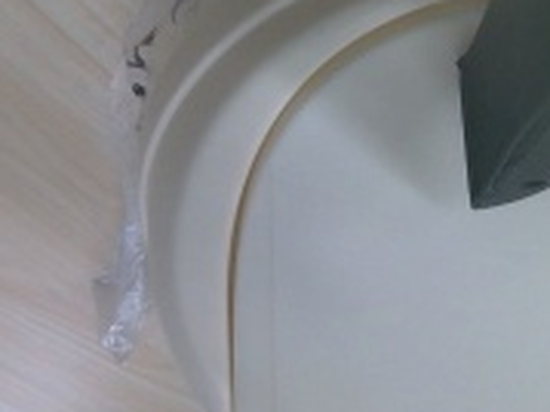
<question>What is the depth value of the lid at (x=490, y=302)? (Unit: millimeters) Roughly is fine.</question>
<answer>126 millimeters</answer>
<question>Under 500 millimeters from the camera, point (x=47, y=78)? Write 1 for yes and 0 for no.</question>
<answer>1</answer>
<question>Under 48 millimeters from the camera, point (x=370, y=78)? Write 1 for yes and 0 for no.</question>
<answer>0</answer>
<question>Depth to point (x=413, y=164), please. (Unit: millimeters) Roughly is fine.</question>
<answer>118 millimeters</answer>
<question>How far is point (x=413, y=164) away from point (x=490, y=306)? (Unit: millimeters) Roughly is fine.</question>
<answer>32 millimeters</answer>
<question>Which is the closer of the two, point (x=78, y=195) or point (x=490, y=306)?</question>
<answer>Point (x=490, y=306)</answer>
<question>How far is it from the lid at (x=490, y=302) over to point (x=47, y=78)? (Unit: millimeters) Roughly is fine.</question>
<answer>211 millimeters</answer>
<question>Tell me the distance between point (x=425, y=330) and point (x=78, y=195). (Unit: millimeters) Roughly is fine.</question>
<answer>220 millimeters</answer>
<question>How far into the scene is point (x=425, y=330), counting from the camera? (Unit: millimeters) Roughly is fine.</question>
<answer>128 millimeters</answer>
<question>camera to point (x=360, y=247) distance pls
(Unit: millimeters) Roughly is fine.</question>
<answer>126 millimeters</answer>
